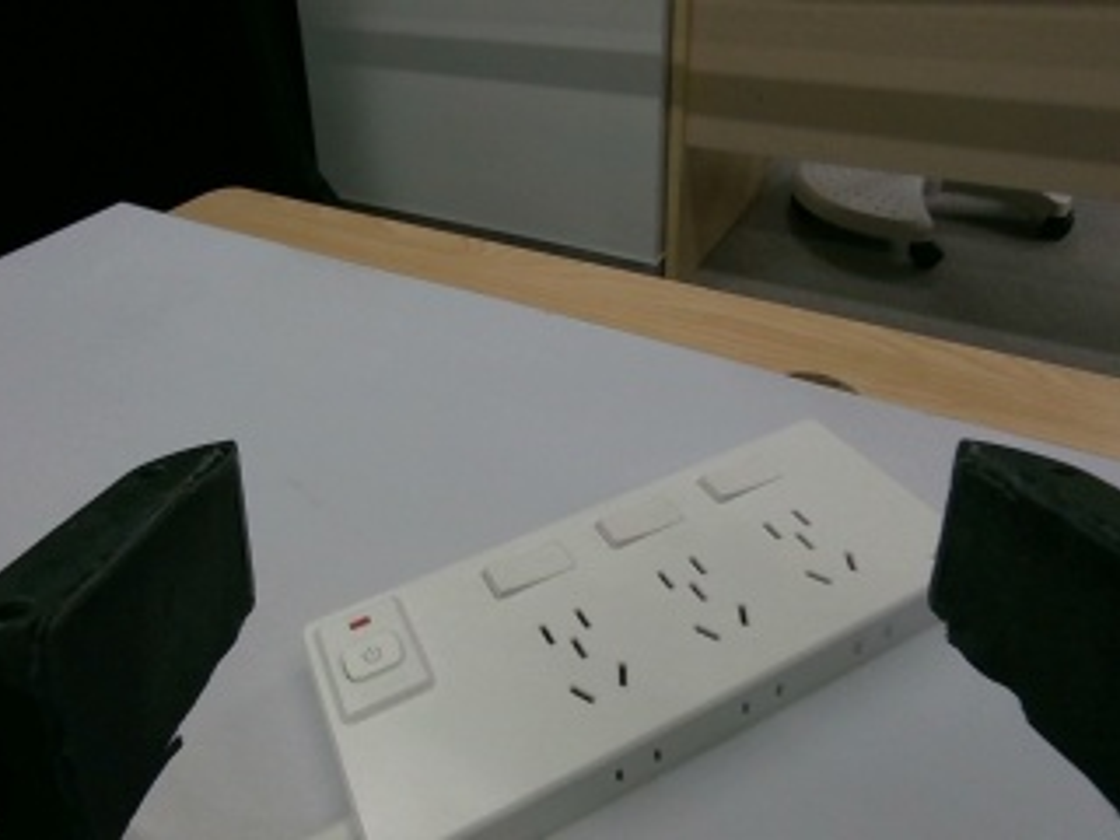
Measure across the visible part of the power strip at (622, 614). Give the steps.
Physical size ≈ 8.8 cm
Edge pixels: (580, 511), (683, 761)
Size in the image = √((683 - 580)² + (761 - 511)²) = 270 px
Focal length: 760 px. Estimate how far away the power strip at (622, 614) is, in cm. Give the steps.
Distance from the camera = focal length · physical size / size in the image = 760 · 8.8 / 270 = 24.8 cm
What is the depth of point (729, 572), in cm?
25.1
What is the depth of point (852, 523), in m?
0.263
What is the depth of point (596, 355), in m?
0.397
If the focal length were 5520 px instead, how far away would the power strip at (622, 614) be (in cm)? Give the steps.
Distance from the camera = focal length · physical size / size in the image = 5520 · 8.8 / 270 = 179.9 cm
